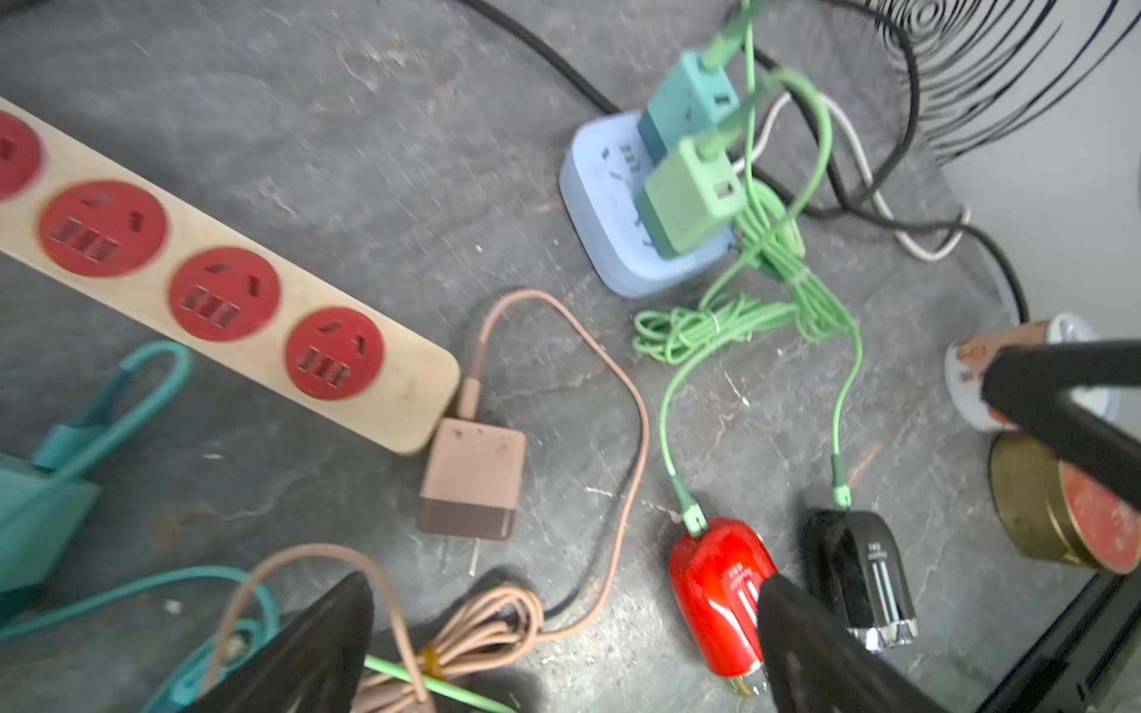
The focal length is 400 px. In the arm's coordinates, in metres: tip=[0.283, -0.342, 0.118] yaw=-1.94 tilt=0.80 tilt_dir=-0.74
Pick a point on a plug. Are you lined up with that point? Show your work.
Plug: at (473, 479)
Going straight down, the gripper lands at: (499, 537)
Offset right in the image ≈ -0.013 m
Offset up in the image ≈ 0.023 m
Image right, in the arm's axes = (cos(yaw), sin(yaw)) = (cos(-1.94), sin(-1.94)) = (-0.361, -0.933)
Image up, in the arm's axes = (-sin(yaw), cos(yaw)) = (0.933, -0.361)
Move = offset right × image right + offset up × image up = -0.013 × (-0.361, -0.933) + 0.023 × (0.933, -0.361) = (0.026, 0.004) m
New position = tip + move = (0.283, -0.342) + (0.026, 0.004) = (0.309, -0.338) m
Length of the move = √(0.026² + 0.004²) = 0.026 m
Lined up (within 0.02 m)? 0.026 ≥ 0.02, so no
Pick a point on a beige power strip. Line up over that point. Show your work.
Beige power strip: at (120, 241)
Going straight down, the gripper lands at: (499, 537)
Offset right in the image ≈ -0.146 m
Offset up in the image ≈ 0.103 m
Image right, in the arm's axes = (cos(yaw), sin(yaw)) = (cos(-1.94), sin(-1.94)) = (-0.361, -0.933)
Image up, in the arm's axes = (-sin(yaw), cos(yaw)) = (0.933, -0.361)
Move = offset right × image right + offset up × image up = -0.146 × (-0.361, -0.933) + 0.103 × (0.933, -0.361) = (0.149, 0.099) m
New position = tip + move = (0.283, -0.342) + (0.149, 0.099) = (0.432, -0.243) m
Length of the move = √(0.149² + 0.099²) = 0.179 m
Already lined up (within 0.02 m)? 0.179 ≥ 0.02, so no
